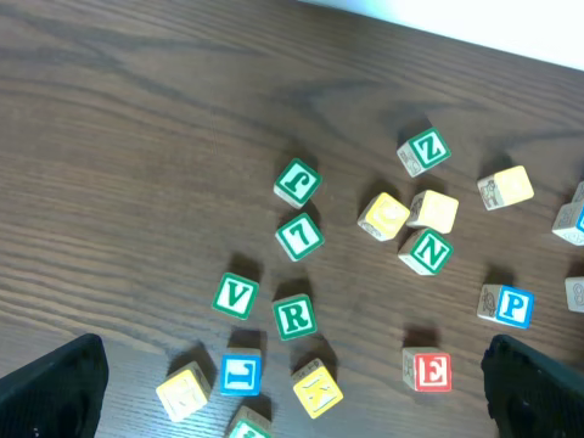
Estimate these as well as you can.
point column 399, row 406 depth value (mm): 345
additional distance point column 118, row 226 beyond point column 76, row 383 (mm): 263
true distance point column 290, row 280 to point column 76, row 383 (mm): 272
point column 290, row 280 camera depth (mm): 353
